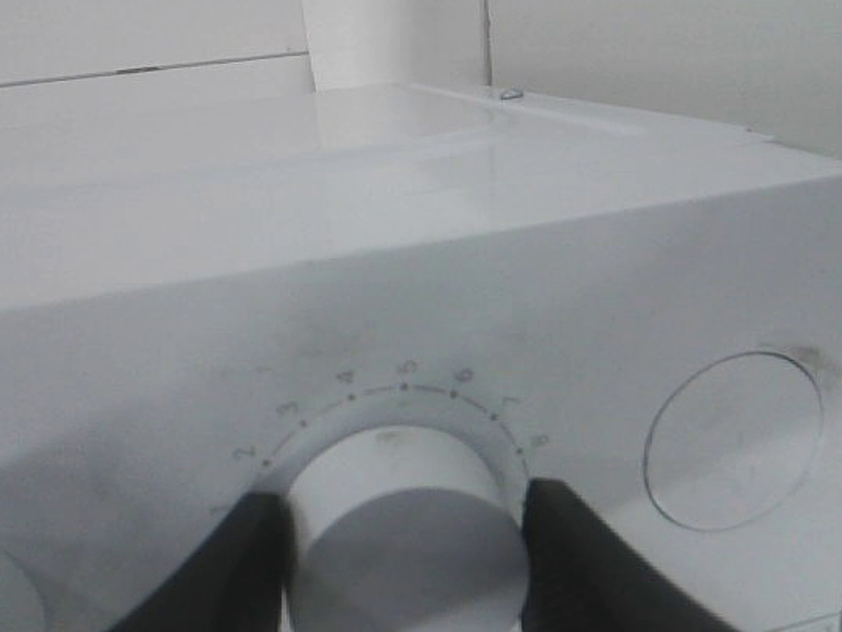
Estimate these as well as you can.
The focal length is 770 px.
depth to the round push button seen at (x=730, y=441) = 0.138m.
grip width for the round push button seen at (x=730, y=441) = 0.035m.
